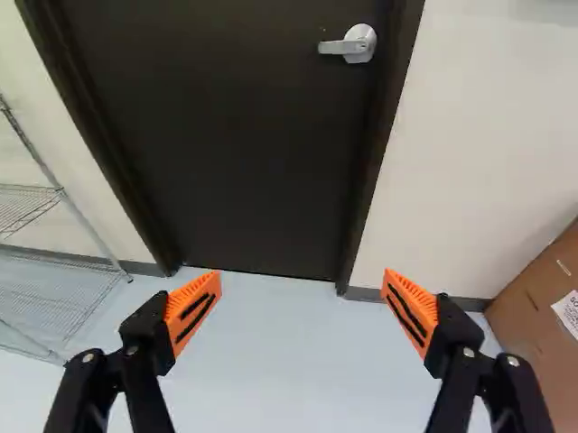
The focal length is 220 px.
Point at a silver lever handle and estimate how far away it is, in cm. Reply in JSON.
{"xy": [351, 44], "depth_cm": 51.2}
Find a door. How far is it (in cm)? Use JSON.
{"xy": [226, 143], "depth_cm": 75.0}
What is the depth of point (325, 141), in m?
0.700
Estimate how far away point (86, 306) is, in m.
1.004
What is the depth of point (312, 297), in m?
1.066
